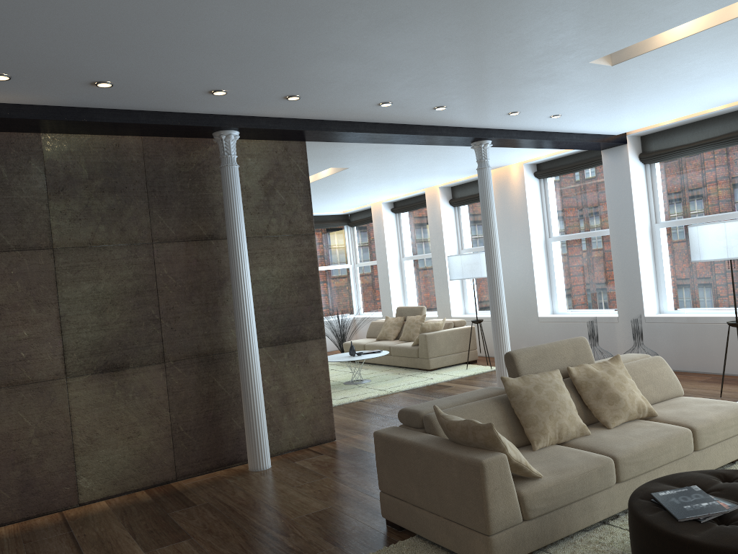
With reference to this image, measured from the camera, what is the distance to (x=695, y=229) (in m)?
6.25

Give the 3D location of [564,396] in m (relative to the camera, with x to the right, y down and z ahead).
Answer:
(1.26, 0.77, 4.13)

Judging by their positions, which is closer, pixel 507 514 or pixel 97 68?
pixel 507 514

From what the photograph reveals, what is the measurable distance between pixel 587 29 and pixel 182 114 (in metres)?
3.08

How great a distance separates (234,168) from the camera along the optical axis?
17.9ft

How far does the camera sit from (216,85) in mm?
4516

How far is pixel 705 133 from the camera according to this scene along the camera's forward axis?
298 inches

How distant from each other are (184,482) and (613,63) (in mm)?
4837

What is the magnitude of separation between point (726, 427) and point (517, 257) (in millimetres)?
5801

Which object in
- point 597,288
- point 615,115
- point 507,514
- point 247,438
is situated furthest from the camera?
point 597,288

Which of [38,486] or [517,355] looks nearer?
[517,355]

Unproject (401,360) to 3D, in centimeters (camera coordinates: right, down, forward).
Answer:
(53, 133, 1024)

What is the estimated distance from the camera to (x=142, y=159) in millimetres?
5337

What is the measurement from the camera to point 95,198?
5124 mm

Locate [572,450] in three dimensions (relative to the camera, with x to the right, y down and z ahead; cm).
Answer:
(122, 104, 382)

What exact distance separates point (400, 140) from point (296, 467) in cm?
334

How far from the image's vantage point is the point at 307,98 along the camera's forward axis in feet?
16.6

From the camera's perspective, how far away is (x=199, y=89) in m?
4.56

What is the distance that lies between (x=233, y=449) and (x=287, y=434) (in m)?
0.52

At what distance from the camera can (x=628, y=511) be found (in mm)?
3013

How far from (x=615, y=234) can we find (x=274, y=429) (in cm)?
524

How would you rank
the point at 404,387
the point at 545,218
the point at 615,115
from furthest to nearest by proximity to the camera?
the point at 545,218 > the point at 404,387 > the point at 615,115

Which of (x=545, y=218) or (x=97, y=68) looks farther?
(x=545, y=218)
